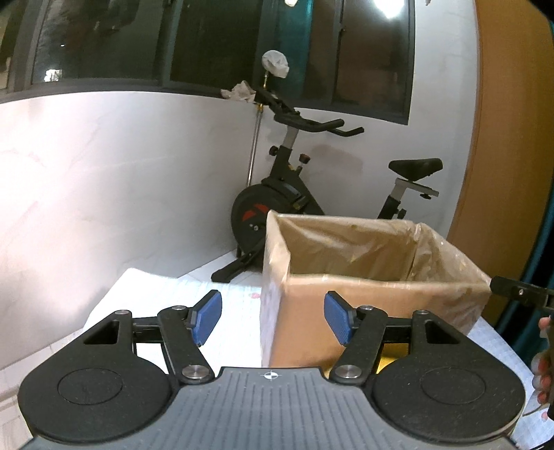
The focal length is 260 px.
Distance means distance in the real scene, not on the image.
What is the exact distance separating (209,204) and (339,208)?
0.756 m

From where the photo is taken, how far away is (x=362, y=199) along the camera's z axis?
137.2cm

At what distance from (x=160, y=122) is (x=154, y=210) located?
1.391 feet

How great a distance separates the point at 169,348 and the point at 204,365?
1.4cm

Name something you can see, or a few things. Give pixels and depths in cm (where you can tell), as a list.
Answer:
- cardboard box [304, 305]: 21.7 cm
- white wall [103, 190]: 89.4 cm
- wooden panel [508, 137]
- black exercise bike [287, 208]

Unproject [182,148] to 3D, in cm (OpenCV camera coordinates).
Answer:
(-44.3, -40.5, 118.9)

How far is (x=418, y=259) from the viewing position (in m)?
0.408

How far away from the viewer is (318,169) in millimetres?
1482

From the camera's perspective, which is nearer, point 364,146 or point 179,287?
point 179,287

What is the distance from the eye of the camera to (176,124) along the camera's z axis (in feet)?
3.639

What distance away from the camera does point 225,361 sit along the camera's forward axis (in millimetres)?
382

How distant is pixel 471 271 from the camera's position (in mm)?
283

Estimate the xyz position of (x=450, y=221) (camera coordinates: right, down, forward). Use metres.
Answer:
(0.926, -0.043, 1.098)

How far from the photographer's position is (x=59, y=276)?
779 millimetres

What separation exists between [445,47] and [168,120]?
1.481 meters

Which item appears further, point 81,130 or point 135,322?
point 81,130

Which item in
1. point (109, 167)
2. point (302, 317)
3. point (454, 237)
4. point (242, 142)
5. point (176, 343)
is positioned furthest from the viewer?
point (242, 142)

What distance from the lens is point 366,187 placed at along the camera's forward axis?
134.1 cm
